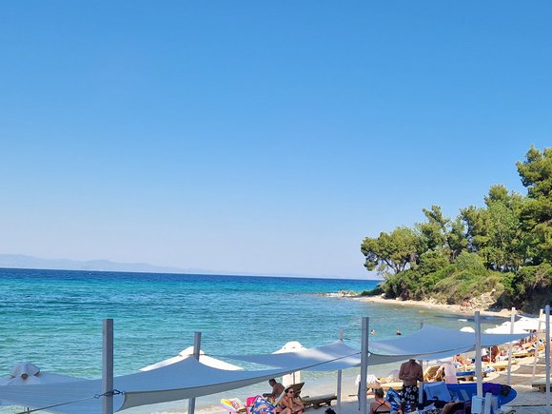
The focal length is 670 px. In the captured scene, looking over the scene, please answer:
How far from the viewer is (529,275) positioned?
4616cm

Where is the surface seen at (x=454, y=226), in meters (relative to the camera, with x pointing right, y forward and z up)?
(20.13, 73.66, -2.22)

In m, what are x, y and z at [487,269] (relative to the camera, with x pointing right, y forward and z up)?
(21.06, 64.19, -6.17)

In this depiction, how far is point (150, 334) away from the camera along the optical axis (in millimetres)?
38519

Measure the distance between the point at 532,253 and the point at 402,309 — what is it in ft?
79.9

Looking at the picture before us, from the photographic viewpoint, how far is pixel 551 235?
35637 millimetres

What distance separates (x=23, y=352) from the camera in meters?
28.6

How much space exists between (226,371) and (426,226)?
7014 cm

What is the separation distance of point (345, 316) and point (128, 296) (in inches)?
1174

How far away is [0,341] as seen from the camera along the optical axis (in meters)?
32.8

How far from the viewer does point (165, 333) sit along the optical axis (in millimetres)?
38836

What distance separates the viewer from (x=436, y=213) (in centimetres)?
7436

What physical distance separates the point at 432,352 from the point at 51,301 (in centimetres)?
5859

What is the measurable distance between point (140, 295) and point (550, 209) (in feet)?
180

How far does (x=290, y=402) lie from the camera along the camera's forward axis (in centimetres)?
1298

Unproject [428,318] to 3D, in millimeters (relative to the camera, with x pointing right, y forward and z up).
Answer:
(12498, 52910, -9069)

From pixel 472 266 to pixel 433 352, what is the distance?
6069cm

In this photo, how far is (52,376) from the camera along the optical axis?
10734mm
